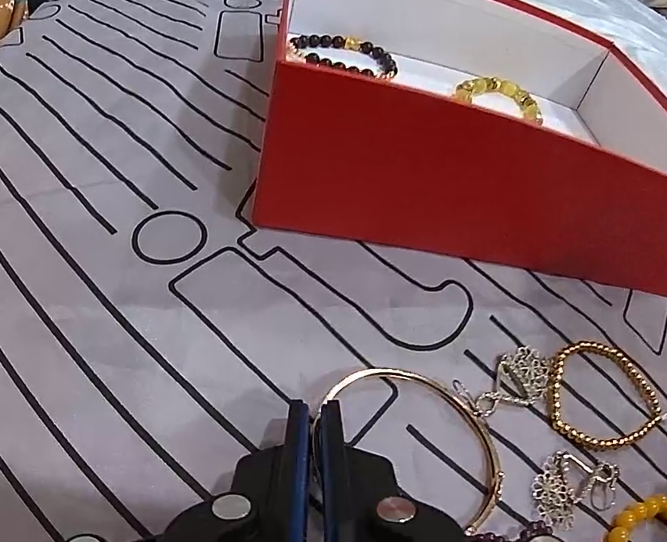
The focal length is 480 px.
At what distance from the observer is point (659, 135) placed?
238mm

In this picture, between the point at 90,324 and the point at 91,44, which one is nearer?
the point at 90,324

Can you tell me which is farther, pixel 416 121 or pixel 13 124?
pixel 13 124

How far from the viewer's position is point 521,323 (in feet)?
0.575

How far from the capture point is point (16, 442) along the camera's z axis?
0.105 m

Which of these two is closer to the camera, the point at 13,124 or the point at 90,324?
the point at 90,324

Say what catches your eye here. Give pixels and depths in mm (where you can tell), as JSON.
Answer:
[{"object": "gold bead bracelet", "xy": [603, 406]}, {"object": "gold bangle", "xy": [438, 429]}, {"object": "red box", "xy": [479, 187], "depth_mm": 158}, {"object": "dark bead bracelet", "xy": [343, 49]}]

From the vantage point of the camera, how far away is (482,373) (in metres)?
0.158

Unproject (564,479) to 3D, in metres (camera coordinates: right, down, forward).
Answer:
(0.078, 0.069, 0.138)

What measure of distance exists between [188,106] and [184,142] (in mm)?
29

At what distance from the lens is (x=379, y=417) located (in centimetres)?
14.0

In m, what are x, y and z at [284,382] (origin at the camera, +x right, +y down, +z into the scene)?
(-0.014, 0.033, 0.140)

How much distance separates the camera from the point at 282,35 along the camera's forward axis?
138 millimetres

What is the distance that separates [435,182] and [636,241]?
10.0cm

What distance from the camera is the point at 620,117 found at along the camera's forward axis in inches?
10.88

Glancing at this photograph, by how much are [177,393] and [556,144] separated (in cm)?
14.0

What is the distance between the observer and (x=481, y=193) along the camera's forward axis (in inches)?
6.30
